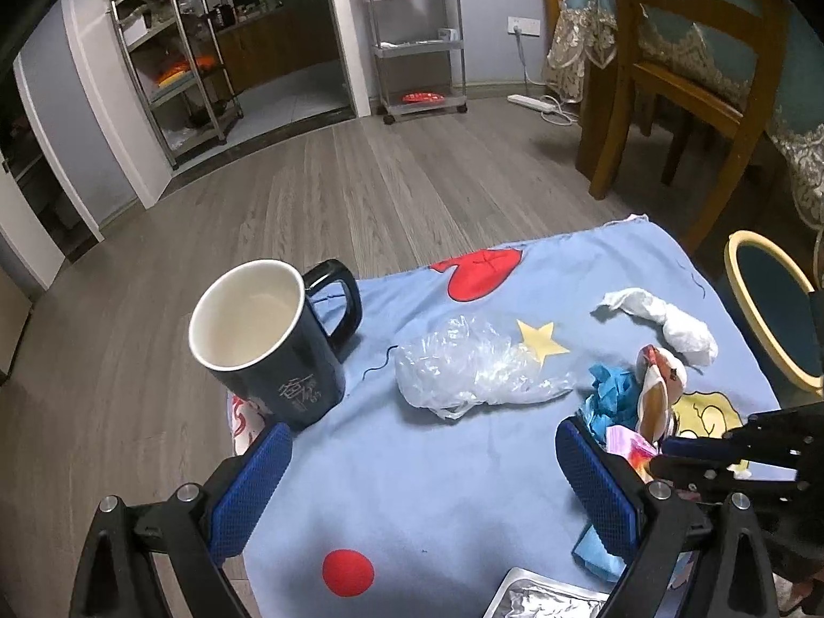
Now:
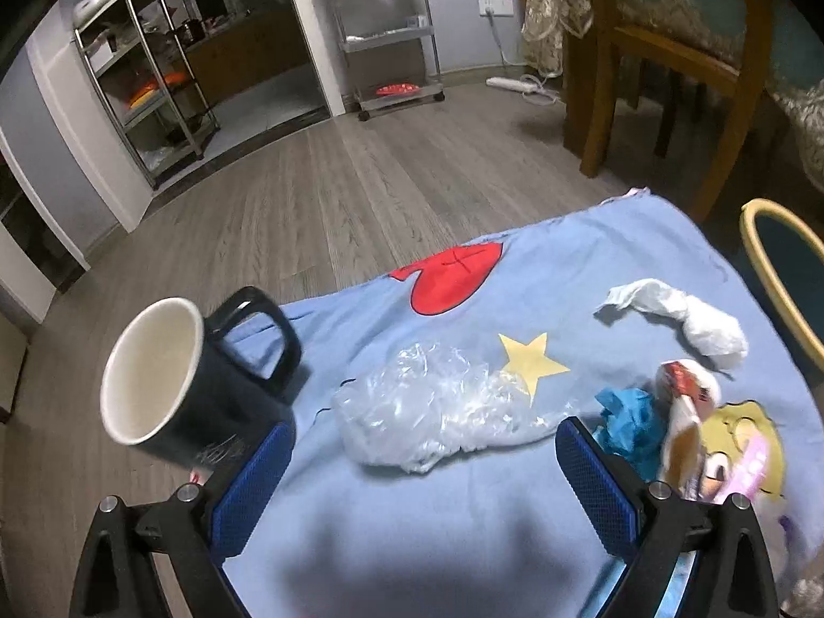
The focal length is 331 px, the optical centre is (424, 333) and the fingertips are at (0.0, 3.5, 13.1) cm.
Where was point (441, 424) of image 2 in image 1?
[476, 377]
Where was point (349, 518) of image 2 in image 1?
[391, 458]
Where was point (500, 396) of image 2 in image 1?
[519, 361]
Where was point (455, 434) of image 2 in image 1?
[484, 387]
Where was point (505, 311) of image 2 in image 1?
[521, 303]
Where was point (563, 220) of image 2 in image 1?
[571, 236]
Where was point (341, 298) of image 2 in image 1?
[390, 281]
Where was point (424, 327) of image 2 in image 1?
[457, 310]
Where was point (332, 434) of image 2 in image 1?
[382, 386]
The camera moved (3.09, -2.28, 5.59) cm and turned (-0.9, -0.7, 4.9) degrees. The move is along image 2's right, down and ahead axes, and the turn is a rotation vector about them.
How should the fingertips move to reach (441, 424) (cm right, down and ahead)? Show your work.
In image 1: (476, 377)
Lens distortion: small
With the camera's turn undone = (476, 377) rotated by (0.9, 0.7, -4.9) degrees = (483, 367)
Parallax in y = 367 - 424 = -57 px
Pixels from centre = 367 - 333 = 34 px
Depth = (focal length * move down - pixels from centre * move ahead) / parallax = (331 * (-2.28) - 34 * 5.59) / (-57) = (-754.68 - 190.06) / (-57) = -944.74 / (-57) = 16.6 cm
Right of the camera = (x - centre x) * depth / focal length = (441 - 424) * 16.6 / 331 = 0.9 cm
Down from the camera = (y - centre y) * depth / focal length = (424 - 333) * 16.6 / 331 = 4.6 cm
Offset = (right, down, depth) - fingertips = (0.9, 4.6, 16.6) - (0.0, 3.5, 13.1) = (0.9, 1.1, 3.5) cm
Is that point where the fingertips would close? no
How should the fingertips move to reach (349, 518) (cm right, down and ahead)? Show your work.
In image 1: (391, 458)
Lens distortion: too large to triangulate
Depth ~ 17.4 cm
Right of the camera ~ -4.5 cm
Down from the camera ~ 11.2 cm
Offset = (right, down, depth) - fingertips = (-4.5, 11.2, 17.4) - (0.0, 3.5, 13.1) = (-4.5, 7.7, 4.3) cm
Is that point where the fingertips would close? no
